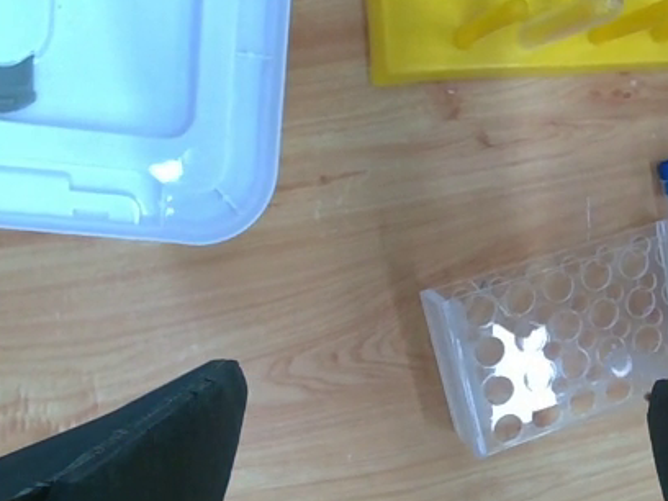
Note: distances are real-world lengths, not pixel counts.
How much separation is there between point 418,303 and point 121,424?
0.233 metres

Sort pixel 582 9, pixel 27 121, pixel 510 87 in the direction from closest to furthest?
pixel 582 9 < pixel 27 121 < pixel 510 87

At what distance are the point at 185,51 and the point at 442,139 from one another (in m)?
0.115

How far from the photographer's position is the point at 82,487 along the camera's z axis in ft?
0.297

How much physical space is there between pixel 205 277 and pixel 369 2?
138 millimetres

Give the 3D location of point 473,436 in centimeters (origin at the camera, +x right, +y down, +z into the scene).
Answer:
(6.5, 8.6, 31.8)

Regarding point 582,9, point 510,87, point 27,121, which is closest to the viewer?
point 582,9

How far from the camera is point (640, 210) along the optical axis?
0.338m

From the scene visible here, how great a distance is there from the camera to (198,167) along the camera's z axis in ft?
0.998

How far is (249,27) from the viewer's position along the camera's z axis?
0.300m

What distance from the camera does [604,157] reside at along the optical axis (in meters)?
0.333

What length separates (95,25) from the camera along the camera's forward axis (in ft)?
0.990

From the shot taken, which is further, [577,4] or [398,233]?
[398,233]

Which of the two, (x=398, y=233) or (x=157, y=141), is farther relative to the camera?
(x=398, y=233)

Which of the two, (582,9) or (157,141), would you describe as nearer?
(582,9)

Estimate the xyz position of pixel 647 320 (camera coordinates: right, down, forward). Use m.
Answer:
(0.160, 0.035, 0.340)

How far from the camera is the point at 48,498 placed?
84 mm

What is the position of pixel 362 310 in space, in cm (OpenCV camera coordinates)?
(1.4, 2.8, 33.0)

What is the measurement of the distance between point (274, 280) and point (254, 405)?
0.058m

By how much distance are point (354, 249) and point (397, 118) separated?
0.203 feet

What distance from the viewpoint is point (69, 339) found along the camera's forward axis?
0.318m

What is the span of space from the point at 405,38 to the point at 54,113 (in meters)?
0.144

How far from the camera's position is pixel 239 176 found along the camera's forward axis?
30.3 cm
